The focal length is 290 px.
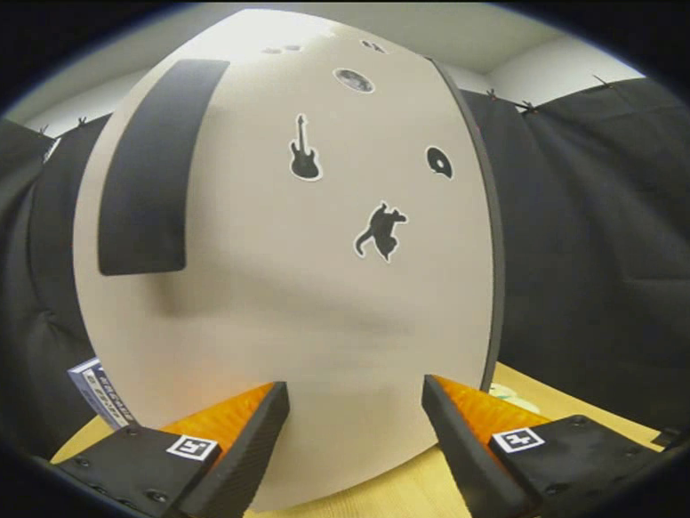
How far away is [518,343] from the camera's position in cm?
90.8

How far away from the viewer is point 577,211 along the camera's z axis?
0.863 m

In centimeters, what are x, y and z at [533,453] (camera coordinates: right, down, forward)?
(5.9, 6.7, 5.6)

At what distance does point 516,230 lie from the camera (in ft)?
3.029

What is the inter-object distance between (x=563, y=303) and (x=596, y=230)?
14.38 inches

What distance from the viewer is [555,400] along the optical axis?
50.8cm

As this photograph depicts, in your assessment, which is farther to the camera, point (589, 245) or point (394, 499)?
point (589, 245)

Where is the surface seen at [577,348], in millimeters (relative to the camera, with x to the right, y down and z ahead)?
(909, 370, 815)

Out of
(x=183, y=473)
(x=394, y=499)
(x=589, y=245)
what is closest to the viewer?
(x=183, y=473)

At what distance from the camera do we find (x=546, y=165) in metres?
0.972

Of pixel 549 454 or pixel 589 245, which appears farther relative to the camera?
pixel 589 245

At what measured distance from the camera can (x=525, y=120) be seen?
1.060 metres

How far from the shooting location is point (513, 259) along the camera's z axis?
3.006 feet

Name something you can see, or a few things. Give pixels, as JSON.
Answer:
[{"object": "guitar", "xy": [305, 167]}, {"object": "light wooden tabletop", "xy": [379, 512]}, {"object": "white cabinet door", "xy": [308, 311]}, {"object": "long dark handle strip", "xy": [153, 167]}, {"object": "cat", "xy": [381, 230]}]

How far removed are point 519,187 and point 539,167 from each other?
19.6cm

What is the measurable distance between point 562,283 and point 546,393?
0.577 metres

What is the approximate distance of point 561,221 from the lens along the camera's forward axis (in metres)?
0.929
